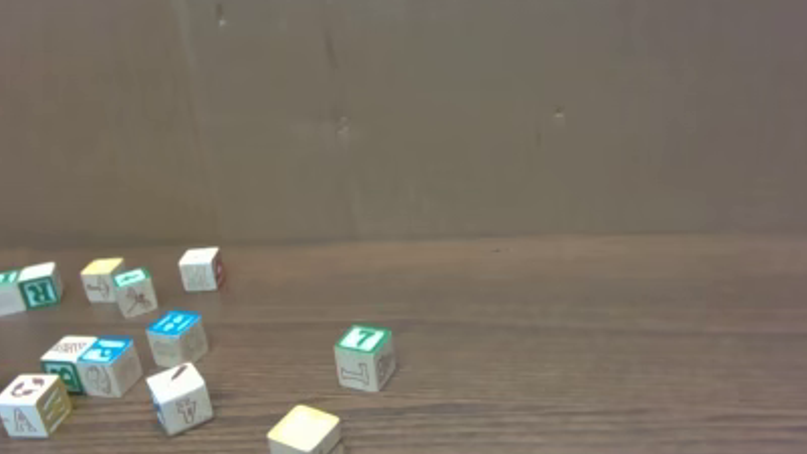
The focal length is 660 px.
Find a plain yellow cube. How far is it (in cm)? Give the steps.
Location: (305, 446)
Edges: (270, 452), (341, 444)
Size in the image = sqrt((341 - 270)^2 + (452 - 444)^2) = 71 px
Physical size: about 3.8 cm
Distance = focal length * physical size / size in the image = 660 * 3.8 / 71 = 35.3 cm
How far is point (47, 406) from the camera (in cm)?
42.3
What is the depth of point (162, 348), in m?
0.473
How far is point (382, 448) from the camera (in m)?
0.376
